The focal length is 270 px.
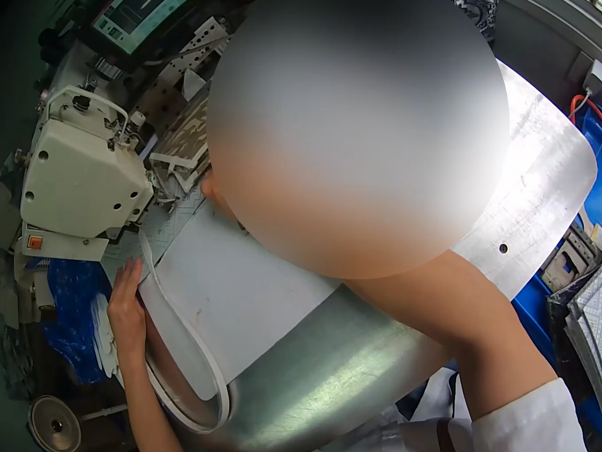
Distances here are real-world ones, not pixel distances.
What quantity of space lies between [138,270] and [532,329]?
62.9 cm

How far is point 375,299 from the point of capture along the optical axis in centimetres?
22.9

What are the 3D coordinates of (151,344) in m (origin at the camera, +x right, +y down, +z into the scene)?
(-0.277, 0.204, 0.404)

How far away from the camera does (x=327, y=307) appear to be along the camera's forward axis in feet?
1.452

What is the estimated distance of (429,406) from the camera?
0.370m

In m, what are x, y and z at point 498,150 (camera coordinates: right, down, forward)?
(0.460, -0.192, 0.506)

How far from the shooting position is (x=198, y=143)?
38.1cm

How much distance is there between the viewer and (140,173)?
0.289 metres

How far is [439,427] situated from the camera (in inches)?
8.93

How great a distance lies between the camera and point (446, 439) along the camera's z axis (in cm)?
20.2

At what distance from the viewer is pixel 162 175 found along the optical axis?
0.401 meters

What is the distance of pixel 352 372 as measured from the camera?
1.498 ft

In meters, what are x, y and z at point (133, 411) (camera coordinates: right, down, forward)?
(-0.276, 0.279, 0.293)
